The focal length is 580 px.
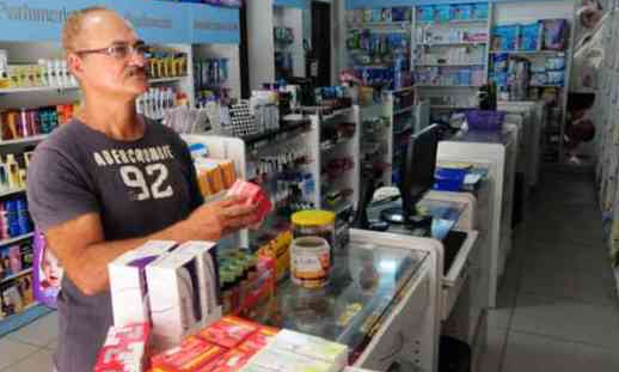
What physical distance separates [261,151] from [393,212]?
224 centimetres

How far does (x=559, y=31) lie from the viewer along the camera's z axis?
32.1 ft

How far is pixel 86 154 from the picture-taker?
1589mm

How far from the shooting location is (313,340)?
1.06m

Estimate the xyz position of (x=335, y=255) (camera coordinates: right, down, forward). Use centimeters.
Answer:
(9, 26, 215)

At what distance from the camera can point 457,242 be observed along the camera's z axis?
2.94 meters

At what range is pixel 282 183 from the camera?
17.2 ft

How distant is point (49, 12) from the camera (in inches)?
171

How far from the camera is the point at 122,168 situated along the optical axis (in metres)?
1.65

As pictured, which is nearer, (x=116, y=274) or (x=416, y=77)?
(x=116, y=274)

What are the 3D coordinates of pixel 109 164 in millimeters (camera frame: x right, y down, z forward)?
(-567, -61, 1624)

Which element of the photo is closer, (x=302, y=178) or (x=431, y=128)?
(x=431, y=128)

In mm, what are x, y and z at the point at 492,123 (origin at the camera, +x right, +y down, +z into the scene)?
(1734, -587, 5570)

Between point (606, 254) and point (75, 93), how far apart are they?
5.17 metres

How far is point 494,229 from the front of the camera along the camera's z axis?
4426mm

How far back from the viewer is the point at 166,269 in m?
1.04

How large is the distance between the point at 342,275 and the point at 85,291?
86 centimetres

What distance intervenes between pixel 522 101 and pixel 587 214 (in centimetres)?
225

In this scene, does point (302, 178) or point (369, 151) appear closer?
point (302, 178)

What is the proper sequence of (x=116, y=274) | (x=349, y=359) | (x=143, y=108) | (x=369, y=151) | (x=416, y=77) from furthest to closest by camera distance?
(x=416, y=77) → (x=369, y=151) → (x=143, y=108) → (x=349, y=359) → (x=116, y=274)

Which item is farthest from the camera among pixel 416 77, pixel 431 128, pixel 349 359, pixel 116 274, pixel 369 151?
pixel 416 77

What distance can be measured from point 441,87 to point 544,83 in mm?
1755

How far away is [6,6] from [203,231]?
11.3 feet
